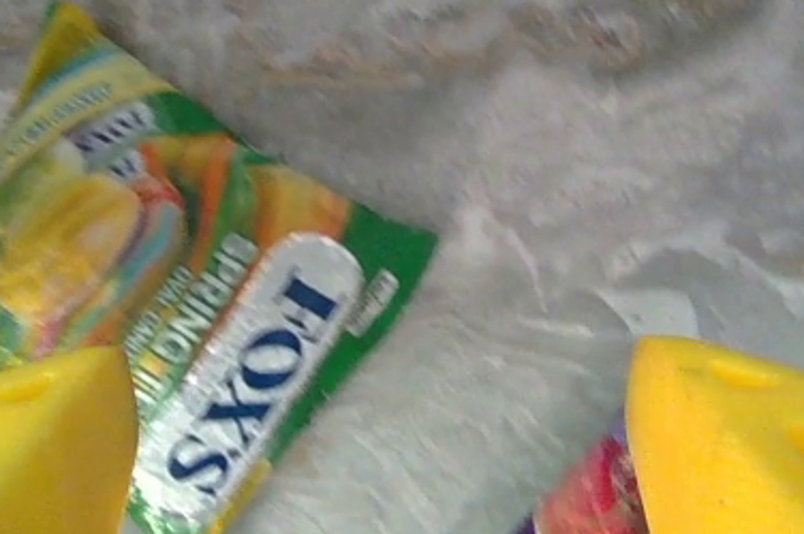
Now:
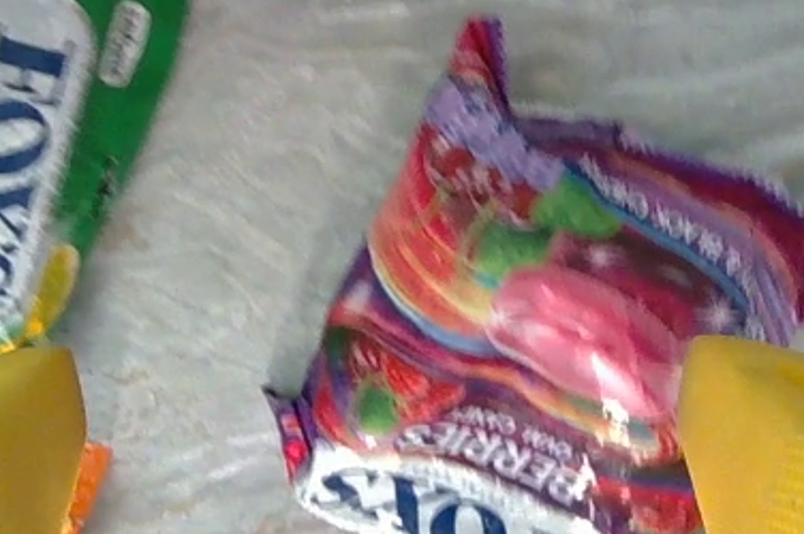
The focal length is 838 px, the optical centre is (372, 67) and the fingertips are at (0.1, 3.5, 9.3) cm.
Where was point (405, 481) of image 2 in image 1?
out of view
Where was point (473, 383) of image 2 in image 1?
out of view
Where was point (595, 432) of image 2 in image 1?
out of view
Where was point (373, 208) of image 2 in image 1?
[520, 493]
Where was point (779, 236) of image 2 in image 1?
out of view
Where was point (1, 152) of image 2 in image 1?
[260, 370]
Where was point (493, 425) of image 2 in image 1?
out of view
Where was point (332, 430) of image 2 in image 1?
out of view
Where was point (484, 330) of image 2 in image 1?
out of view
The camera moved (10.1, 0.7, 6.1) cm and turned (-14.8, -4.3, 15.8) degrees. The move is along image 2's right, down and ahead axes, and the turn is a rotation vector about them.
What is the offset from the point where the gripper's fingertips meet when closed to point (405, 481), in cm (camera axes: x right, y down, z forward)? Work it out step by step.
Match in image 1: out of view, so can't triangulate
Depth: about 22.5 cm
Right of the camera = (x - centre x) * depth / focal length = (405 - 372) * 22.5 / 838 = 0.9 cm
Down from the camera = (y - centre y) * depth / focal length = (481 - 67) * 22.5 / 838 = 11.1 cm
From the fingertips = (right, down, depth) - fingertips = (0.9, 11.1, 22.5) - (0.1, 3.5, 9.3) = (0.8, 7.6, 13.2) cm
Between the fingers? no
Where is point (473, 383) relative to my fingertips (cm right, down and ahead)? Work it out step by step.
Match in image 1: out of view, so can't triangulate
Depth: about 20.7 cm
Right of the camera = (x - centre x) * depth / focal length = (473 - 372) * 20.7 / 838 = 2.5 cm
Down from the camera = (y - centre y) * depth / focal length = (383 - 67) * 20.7 / 838 = 7.8 cm
From the fingertips = (right, down, depth) - fingertips = (2.5, 7.8, 20.7) - (0.1, 3.5, 9.3) = (2.4, 4.3, 11.4) cm
Between the fingers? no
